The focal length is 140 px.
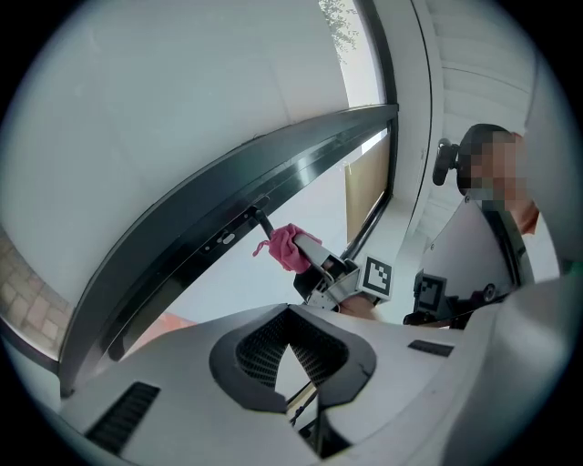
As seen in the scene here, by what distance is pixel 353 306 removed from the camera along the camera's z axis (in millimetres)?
205

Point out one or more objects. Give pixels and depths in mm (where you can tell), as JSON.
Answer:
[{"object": "cloth", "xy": [286, 248], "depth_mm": 259}, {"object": "handle", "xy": [261, 222]}]

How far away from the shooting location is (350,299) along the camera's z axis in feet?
0.69

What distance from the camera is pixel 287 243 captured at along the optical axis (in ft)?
0.86
